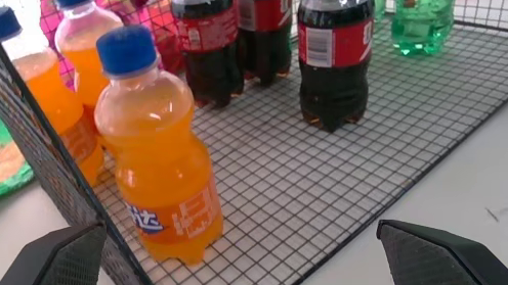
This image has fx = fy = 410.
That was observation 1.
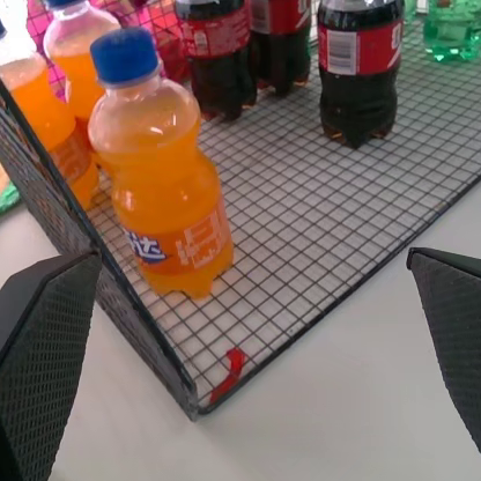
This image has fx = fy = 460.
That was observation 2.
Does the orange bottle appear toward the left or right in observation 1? left
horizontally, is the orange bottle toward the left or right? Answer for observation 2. left
